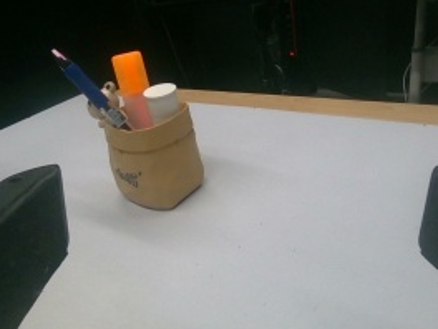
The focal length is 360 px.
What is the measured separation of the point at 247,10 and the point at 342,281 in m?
1.533

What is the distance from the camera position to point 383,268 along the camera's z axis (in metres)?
0.219

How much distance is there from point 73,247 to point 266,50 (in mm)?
1831

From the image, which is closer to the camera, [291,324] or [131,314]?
[291,324]

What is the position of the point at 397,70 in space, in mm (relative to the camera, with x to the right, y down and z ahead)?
(818, -432, 1675)

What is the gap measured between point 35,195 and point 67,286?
0.663 feet

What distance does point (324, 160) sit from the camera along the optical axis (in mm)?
339

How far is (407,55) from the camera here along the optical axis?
1.661 meters

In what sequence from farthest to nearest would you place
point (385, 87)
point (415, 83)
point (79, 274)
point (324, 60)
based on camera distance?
point (324, 60) > point (385, 87) > point (415, 83) > point (79, 274)

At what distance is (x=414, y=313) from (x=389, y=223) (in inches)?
2.86

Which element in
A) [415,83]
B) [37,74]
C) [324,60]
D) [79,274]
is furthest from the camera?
[324,60]

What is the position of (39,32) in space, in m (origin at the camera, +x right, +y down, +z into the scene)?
(-0.562, -0.412, 1.083)

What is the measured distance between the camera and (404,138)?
35.1 centimetres

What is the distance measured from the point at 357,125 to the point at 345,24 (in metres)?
1.567

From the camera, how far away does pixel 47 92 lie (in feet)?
3.662

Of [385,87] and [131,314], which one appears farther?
[385,87]

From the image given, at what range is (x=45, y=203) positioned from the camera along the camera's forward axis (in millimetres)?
77

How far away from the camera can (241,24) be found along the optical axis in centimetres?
155.6

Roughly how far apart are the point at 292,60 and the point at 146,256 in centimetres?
201.5

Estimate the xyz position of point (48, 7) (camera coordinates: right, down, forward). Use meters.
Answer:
(-0.547, -0.505, 1.114)

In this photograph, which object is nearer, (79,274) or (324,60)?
(79,274)

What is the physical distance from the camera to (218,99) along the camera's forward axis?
1.961 feet

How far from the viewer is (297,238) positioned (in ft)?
0.832
